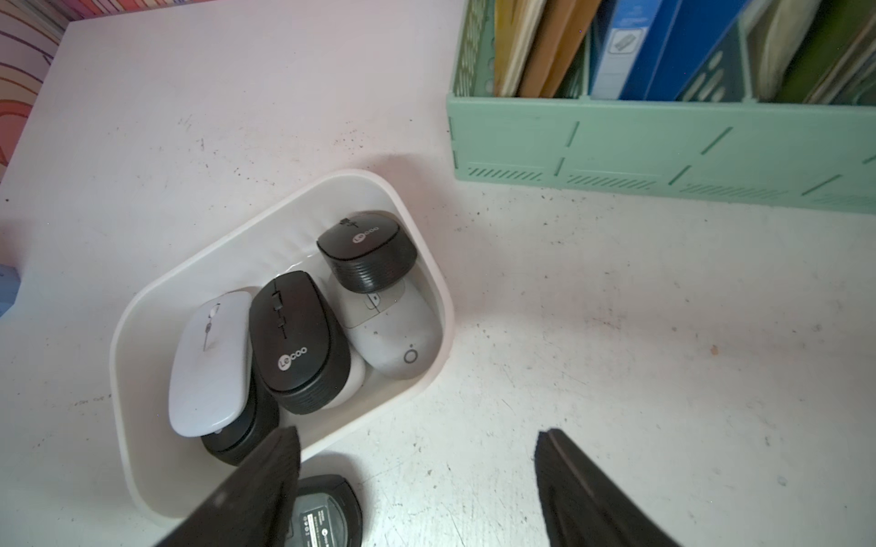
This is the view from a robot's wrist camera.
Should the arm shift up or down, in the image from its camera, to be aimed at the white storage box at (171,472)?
down
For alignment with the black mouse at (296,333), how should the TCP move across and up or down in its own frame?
3.5 inches left, 1.6 inches down
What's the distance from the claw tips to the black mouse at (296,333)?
about 5.8 inches
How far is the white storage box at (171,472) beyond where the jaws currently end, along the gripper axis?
about 3.0 inches
